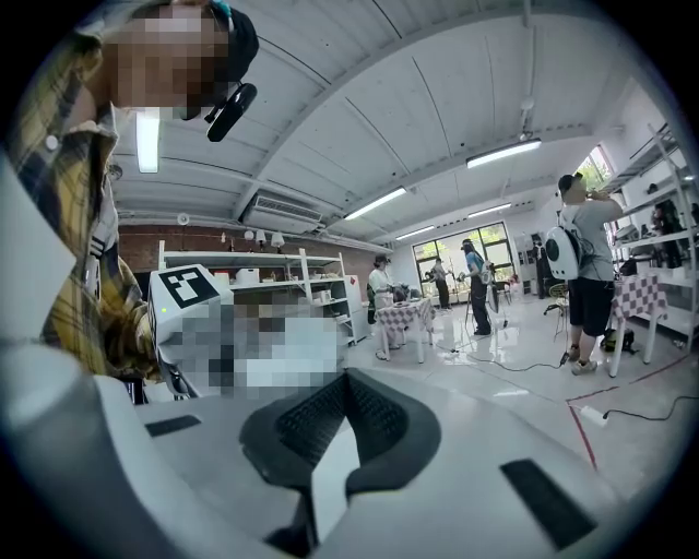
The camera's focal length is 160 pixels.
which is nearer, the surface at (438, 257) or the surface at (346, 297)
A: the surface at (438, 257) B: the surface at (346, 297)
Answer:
B
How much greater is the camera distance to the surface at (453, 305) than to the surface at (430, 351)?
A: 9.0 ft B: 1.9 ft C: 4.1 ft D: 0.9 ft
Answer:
A
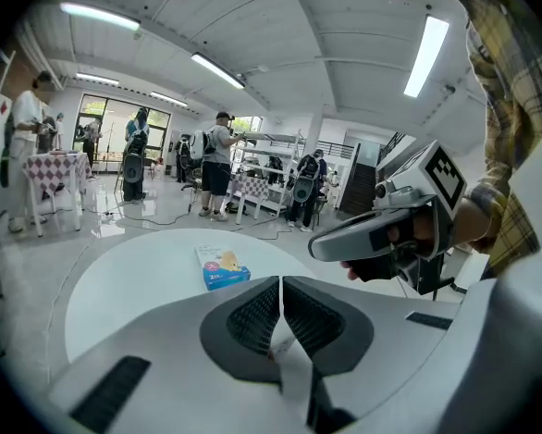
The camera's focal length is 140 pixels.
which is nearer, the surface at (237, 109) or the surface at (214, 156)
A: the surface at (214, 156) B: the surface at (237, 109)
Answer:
A
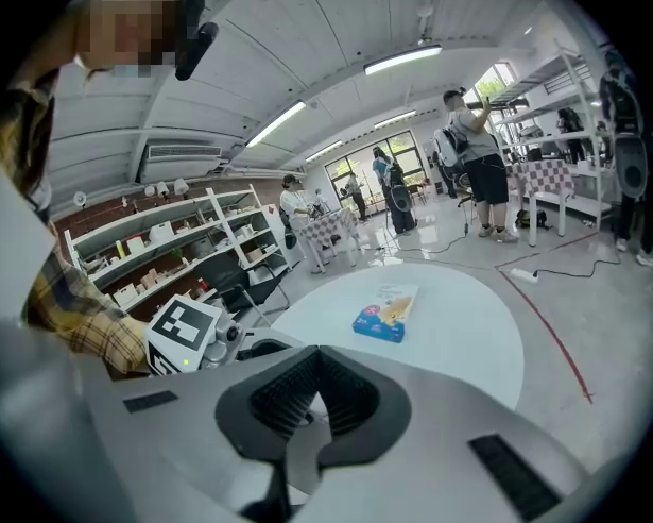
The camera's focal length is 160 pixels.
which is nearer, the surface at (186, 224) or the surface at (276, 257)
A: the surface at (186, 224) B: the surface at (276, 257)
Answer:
A
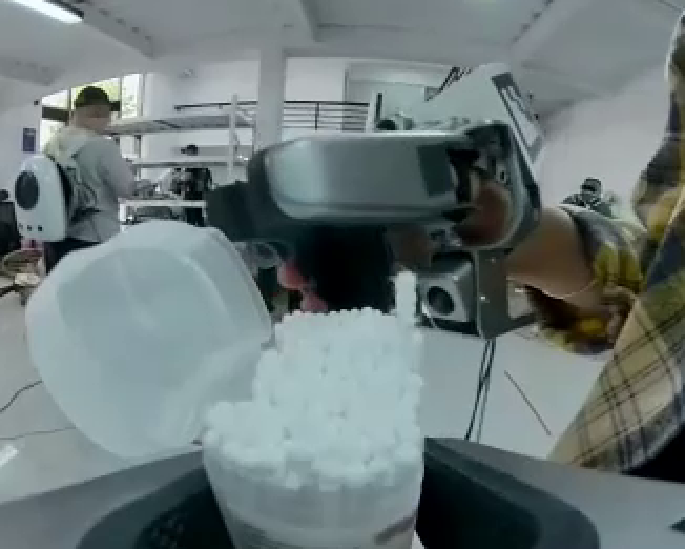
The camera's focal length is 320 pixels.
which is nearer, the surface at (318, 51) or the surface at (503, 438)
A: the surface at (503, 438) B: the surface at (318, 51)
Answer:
A
